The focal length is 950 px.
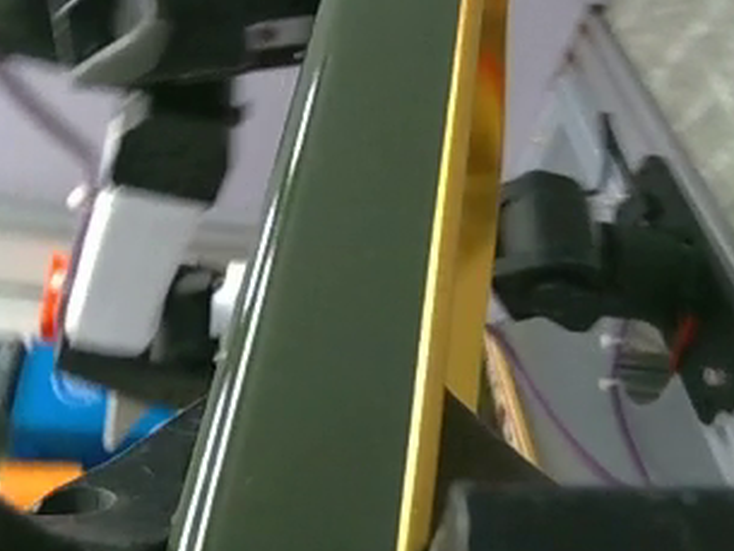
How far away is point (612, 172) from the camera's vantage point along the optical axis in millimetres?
736

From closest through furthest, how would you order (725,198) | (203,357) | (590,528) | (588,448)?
(590,528) < (725,198) < (203,357) < (588,448)

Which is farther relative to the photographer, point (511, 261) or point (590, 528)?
point (511, 261)

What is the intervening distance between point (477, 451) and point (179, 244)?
0.455m

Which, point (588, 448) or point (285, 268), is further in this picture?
point (588, 448)

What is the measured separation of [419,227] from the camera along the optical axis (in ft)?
0.229

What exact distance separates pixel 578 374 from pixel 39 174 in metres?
0.511

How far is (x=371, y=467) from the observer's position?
6.1 centimetres

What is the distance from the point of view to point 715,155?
619mm

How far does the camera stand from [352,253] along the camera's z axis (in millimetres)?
68

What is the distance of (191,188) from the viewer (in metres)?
0.478

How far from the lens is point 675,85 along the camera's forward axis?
2.212 feet

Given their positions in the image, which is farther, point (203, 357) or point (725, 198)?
point (203, 357)

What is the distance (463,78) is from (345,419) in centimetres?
3.1

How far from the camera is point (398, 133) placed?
0.241ft

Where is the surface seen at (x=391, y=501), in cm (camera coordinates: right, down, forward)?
(0.2, 1.4, 6.0)

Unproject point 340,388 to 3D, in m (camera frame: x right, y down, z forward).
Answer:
(-0.002, 0.007, 0.063)

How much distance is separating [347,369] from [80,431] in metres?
2.840

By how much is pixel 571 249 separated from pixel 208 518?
51.9 cm

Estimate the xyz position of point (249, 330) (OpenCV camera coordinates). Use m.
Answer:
(-0.008, 0.004, 0.066)

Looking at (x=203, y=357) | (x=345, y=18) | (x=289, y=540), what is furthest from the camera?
(x=203, y=357)

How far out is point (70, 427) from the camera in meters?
2.740
